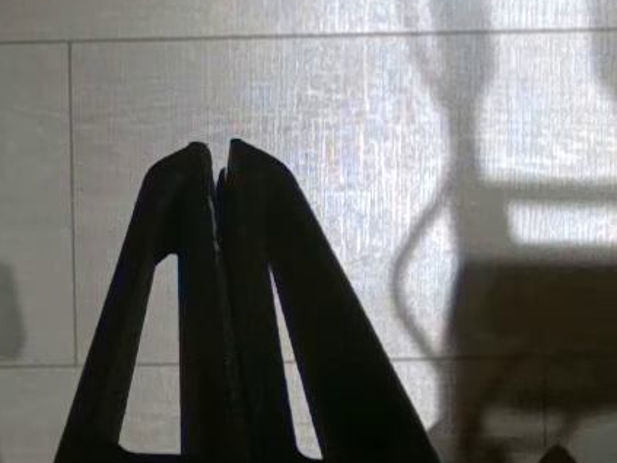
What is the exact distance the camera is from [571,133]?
60.5 cm

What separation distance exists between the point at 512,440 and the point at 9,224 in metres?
0.330

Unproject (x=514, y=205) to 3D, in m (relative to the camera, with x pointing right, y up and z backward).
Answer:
(0.119, 0.016, -0.601)

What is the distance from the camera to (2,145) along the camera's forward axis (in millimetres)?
551

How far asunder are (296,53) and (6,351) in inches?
9.86

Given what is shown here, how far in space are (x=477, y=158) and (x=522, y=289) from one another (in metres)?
0.083

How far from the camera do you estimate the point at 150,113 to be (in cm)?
56.5

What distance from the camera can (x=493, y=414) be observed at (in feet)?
1.979

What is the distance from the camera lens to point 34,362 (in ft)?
1.830

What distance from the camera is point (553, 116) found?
603mm

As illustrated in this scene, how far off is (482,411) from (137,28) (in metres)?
0.310

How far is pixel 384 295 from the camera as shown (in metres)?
0.590

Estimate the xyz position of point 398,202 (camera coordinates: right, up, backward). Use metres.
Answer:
(0.051, 0.018, -0.590)

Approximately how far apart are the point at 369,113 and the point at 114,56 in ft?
0.515

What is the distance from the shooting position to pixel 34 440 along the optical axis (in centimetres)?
55.9

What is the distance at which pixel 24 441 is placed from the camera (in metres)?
0.558

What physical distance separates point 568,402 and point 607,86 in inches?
7.49

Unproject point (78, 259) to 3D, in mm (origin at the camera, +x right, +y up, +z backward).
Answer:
(-139, -16, -560)
